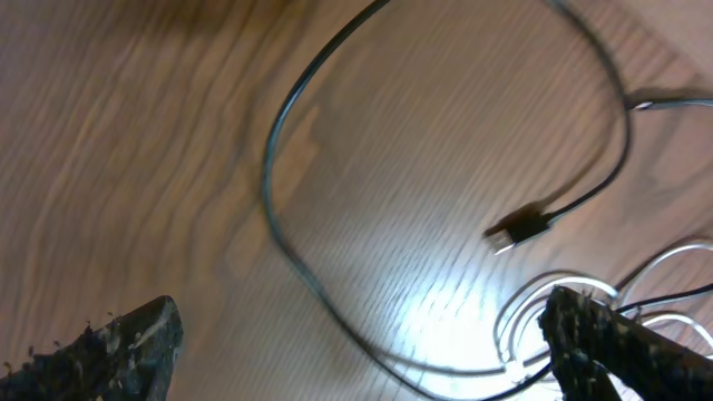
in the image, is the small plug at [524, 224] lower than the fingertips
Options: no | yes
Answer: no
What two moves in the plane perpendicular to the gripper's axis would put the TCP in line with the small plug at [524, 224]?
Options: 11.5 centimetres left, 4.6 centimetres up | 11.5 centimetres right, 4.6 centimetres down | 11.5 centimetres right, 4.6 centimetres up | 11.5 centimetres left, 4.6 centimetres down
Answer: 11.5 centimetres right, 4.6 centimetres down
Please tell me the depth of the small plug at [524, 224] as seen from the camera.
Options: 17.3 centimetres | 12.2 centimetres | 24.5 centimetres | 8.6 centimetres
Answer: 24.5 centimetres
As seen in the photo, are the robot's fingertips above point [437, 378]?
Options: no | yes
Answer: yes
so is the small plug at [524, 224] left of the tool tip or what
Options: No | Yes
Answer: No
